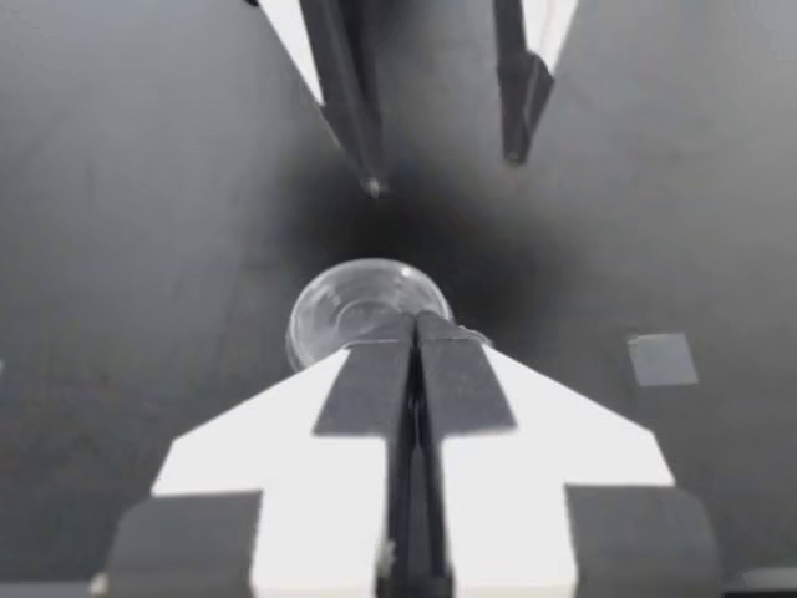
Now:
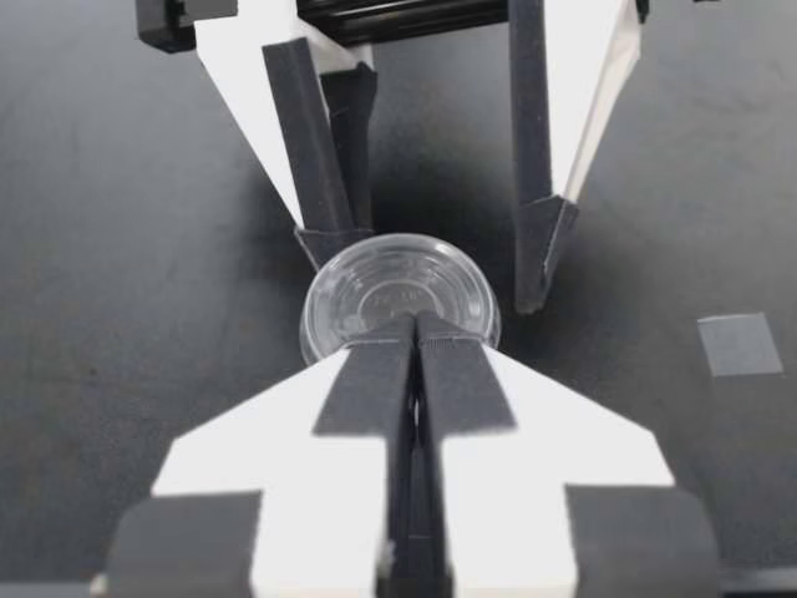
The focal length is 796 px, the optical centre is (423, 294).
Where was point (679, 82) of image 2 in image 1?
[621, 131]
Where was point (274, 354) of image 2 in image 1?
[263, 363]
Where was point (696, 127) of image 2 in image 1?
[634, 171]
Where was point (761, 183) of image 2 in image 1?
[687, 220]
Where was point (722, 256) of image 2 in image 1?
[651, 283]
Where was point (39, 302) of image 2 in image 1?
[57, 316]
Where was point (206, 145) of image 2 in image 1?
[204, 180]
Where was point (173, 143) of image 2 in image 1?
[176, 178]
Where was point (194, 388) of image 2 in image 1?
[194, 392]
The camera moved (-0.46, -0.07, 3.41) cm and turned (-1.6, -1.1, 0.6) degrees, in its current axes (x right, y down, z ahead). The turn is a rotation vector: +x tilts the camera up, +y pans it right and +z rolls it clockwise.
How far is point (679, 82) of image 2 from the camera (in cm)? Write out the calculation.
Same point in image 1: (621, 131)
Lens distortion: small
Corrected for the turn = (621, 131) rotated by (1.6, 1.1, -0.6) degrees = (637, 105)
Parallax in x = 637 − 679 = -42 px
Pixels from centre = 637 − 423 = 214 px
Depth = (focal length × move right − pixels from centre × move ahead) ÷ parallax = (796 × (-0.46) − 214 × 3.41) ÷ (-42) = (-366.16 − 729.74) ÷ (-42) = -1095.9 ÷ (-42) = 26.1 cm
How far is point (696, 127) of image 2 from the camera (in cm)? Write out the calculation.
Same point in image 1: (634, 171)
Lens distortion: small
Corrected for the turn = (634, 171) rotated by (1.6, 1.1, -0.6) degrees = (650, 145)
Parallax in x = 650 − 696 = -46 px
Pixels from centre = 650 − 423 = 227 px
Depth = (focal length × move right − pixels from centre × move ahead) ÷ parallax = (796 × (-0.46) − 227 × 3.41) ÷ (-46) = (-366.16 − 774.07) ÷ (-46) = -1140.23 ÷ (-46) = 24.8 cm
